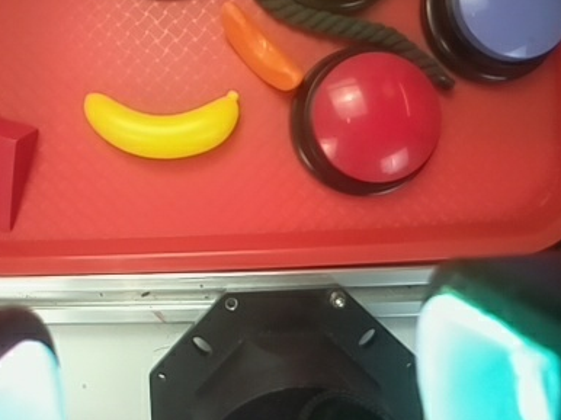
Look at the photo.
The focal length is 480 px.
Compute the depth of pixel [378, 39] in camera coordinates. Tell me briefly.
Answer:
The distance between the lens and pixel [378, 39] is 27.4cm.
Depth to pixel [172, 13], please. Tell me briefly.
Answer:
Seen from the camera, pixel [172, 13] lies at a depth of 27.2cm.
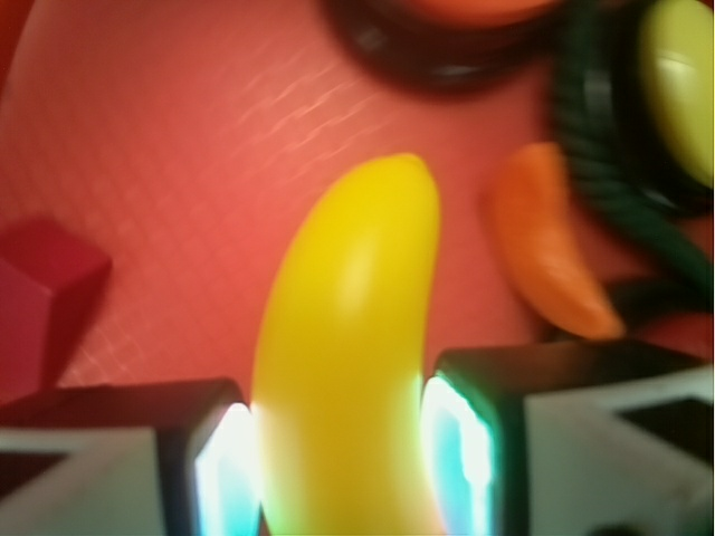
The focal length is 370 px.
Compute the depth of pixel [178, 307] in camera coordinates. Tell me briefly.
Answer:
The distance between the lens and pixel [178, 307] is 12.2cm.
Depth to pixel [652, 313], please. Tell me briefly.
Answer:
Seen from the camera, pixel [652, 313] lies at a depth of 10.9cm.
